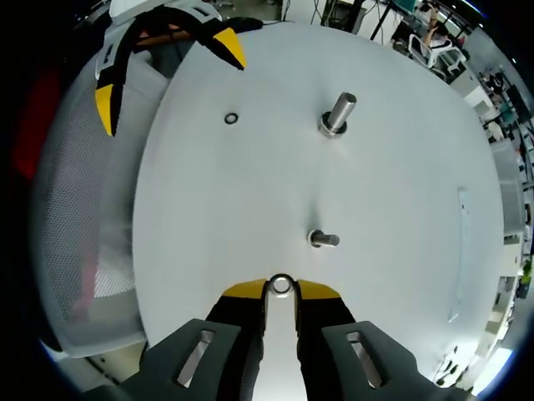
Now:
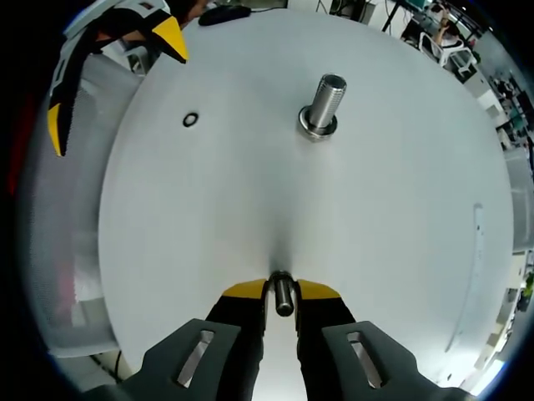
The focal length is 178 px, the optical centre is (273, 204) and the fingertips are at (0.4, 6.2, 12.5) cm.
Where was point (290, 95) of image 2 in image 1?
[309, 102]
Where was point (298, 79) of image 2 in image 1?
[313, 89]
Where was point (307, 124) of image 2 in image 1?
[326, 124]
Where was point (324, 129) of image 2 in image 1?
[337, 129]
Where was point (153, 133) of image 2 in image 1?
[195, 128]
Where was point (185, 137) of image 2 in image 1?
[229, 132]
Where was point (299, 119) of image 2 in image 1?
[320, 121]
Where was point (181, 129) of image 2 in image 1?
[223, 126]
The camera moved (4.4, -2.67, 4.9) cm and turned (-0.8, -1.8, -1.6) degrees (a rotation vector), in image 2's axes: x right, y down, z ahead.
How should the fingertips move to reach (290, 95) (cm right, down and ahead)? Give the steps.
Match in image 1: (309, 102)
Lens distortion: too large to triangulate
Depth ≈ 16.5 cm
Right of the camera ≈ 1.9 cm
Down from the camera ≈ -11.7 cm
Offset = (right, down, depth) − fingertips = (1.9, -11.7, 16.5) − (0.4, 6.2, 12.5) = (1.5, -17.9, 4.0) cm
Would closing now pinch that exact spot? no
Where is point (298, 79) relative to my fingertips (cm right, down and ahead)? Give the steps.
Match in image 1: (313, 89)
Lens distortion: too large to triangulate
Depth ≈ 16.9 cm
Right of the camera ≈ 2.9 cm
Down from the camera ≈ -14.5 cm
Offset = (right, down, depth) − fingertips = (2.9, -14.5, 16.9) − (0.4, 6.2, 12.5) = (2.5, -20.7, 4.4) cm
Would closing now pinch that exact spot? no
